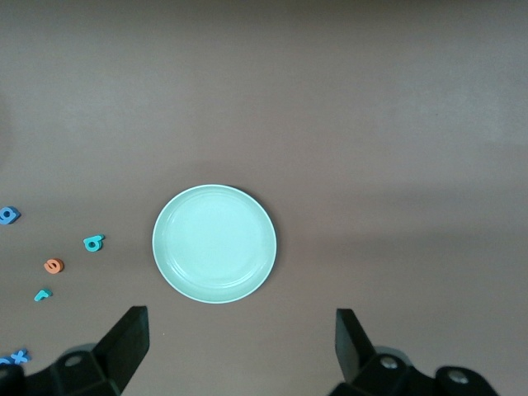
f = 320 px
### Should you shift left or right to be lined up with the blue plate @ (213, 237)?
left

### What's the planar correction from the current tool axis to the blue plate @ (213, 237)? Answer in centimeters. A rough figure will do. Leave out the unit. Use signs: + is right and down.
-7, 4

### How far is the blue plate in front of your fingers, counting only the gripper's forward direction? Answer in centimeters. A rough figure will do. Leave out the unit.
36

